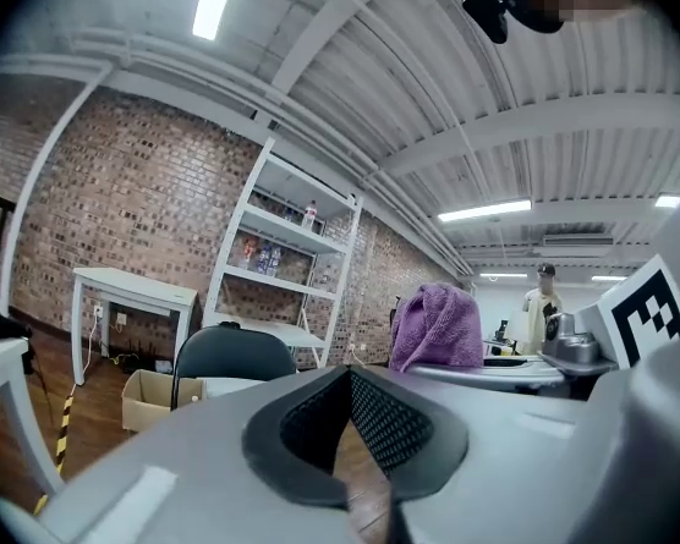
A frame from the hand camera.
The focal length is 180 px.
Let me check the distance from the spot at pixel (432, 327) to the spot at pixel (204, 175). Use m. Tell me briefly. Answer: It's about 2.06 m.
Let me check the distance from the spot at pixel (442, 180) to the spot at pixel (355, 342). Use m. Tell me briefly. Answer: It's about 2.77 m.
Let me check the distance from the spot at pixel (264, 221) to the spot at pixel (214, 126). Use m. Tell me briefly. Answer: It's about 1.30 m.
What distance separates the spot at pixel (264, 221) from the camera? Use m. Tell me briefly. Answer: Looks like 1.28 m.
